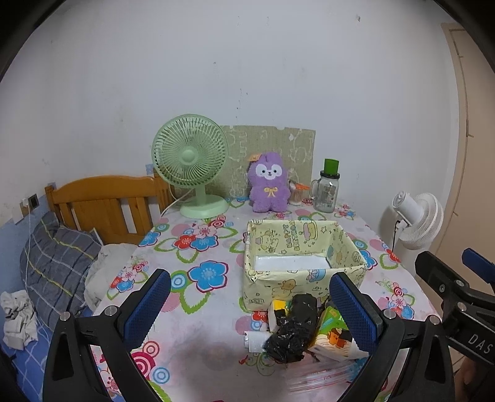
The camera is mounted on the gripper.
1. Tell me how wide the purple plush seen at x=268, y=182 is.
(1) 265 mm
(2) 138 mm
2
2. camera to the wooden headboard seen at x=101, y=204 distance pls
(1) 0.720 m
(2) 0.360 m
1
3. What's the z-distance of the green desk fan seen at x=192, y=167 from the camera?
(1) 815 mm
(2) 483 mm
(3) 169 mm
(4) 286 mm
2
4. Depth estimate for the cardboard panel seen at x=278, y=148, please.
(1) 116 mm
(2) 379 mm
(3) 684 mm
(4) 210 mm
3
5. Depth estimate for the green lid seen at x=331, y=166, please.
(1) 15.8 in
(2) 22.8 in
2
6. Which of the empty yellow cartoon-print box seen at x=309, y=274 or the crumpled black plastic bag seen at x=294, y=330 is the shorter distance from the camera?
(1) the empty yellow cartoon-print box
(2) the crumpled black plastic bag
2
